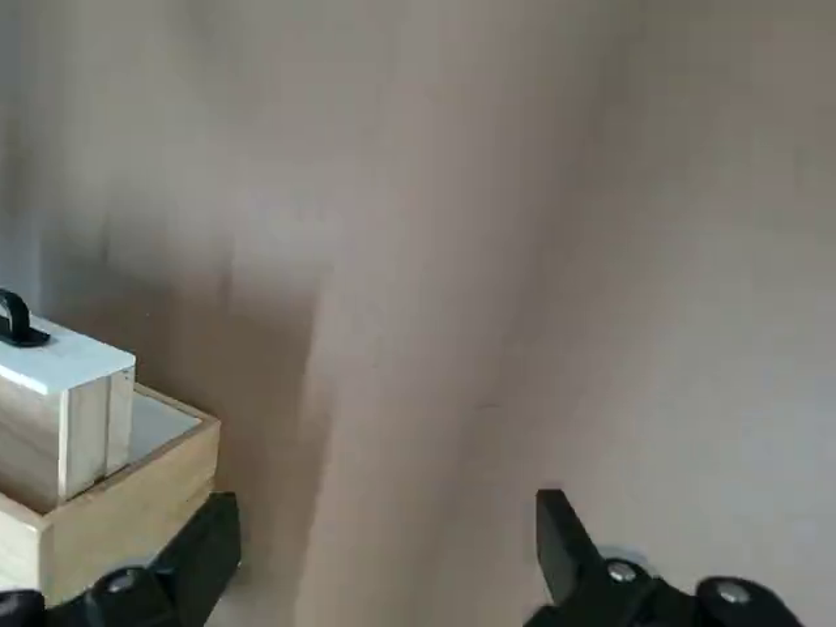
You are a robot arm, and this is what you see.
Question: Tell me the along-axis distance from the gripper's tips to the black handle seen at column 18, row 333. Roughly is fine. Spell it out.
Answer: ten inches

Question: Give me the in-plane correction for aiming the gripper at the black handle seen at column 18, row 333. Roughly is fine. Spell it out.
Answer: left thirteen inches / up zero inches

